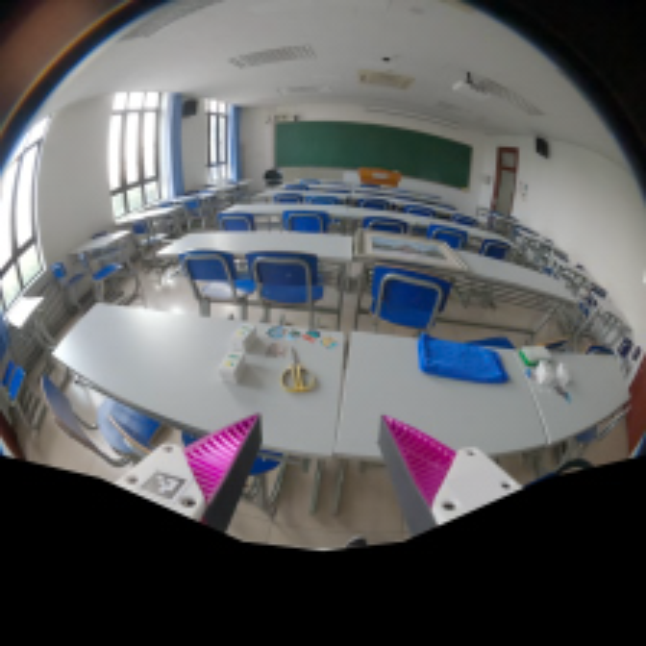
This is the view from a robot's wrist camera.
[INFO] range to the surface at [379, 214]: 2.20 metres
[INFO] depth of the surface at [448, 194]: 6.04 metres
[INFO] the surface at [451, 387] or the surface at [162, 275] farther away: The surface at [162, 275]
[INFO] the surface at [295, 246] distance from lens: 1.37 metres
